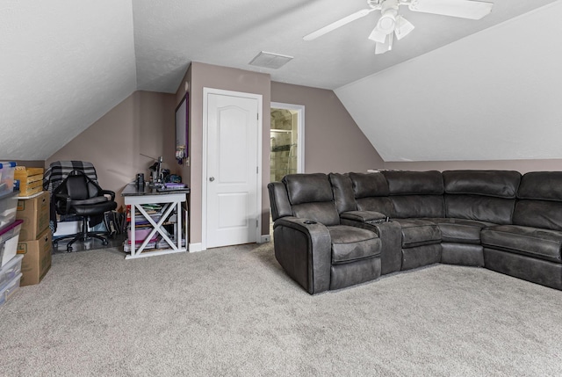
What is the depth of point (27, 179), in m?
2.584
